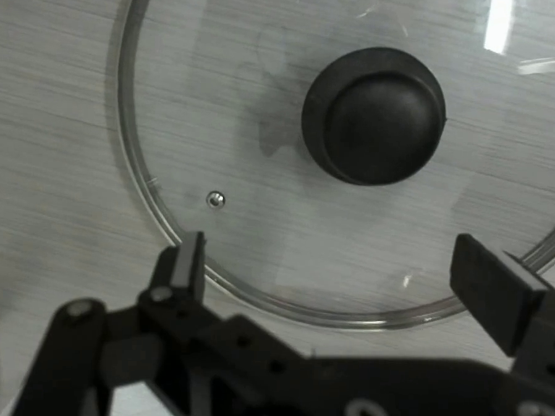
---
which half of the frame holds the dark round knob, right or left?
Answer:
right
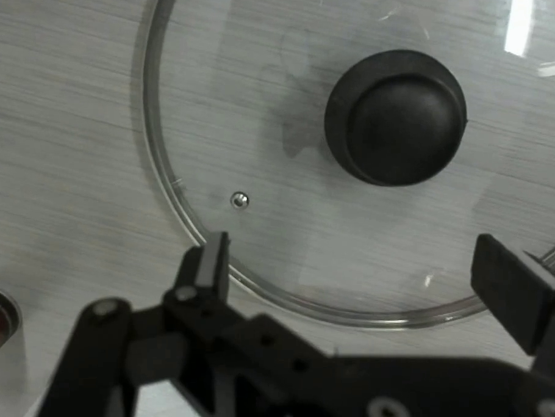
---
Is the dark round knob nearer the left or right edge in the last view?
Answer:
right
